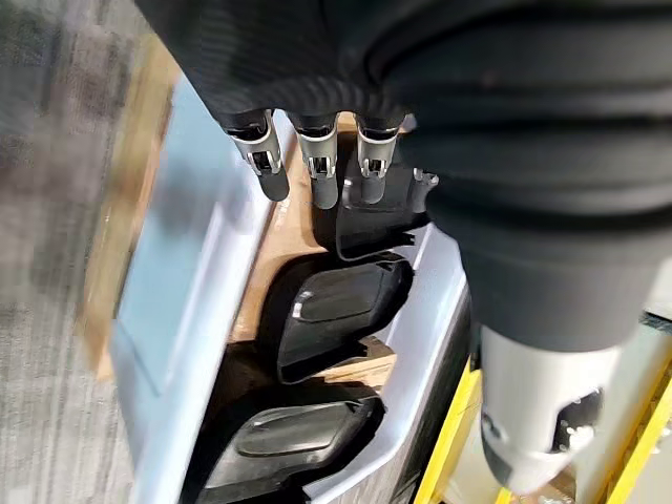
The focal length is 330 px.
* **point (93, 246) observed depth:** 44.4 cm
* **dist point (306, 66) to point (118, 111):** 46.0 cm
* **larger camera distance point (118, 111) or point (370, 77):** point (118, 111)
* **farther from camera (point (119, 93) vs point (621, 280)):** point (119, 93)
* **closest between point (0, 273) and point (306, 66):** point (306, 66)
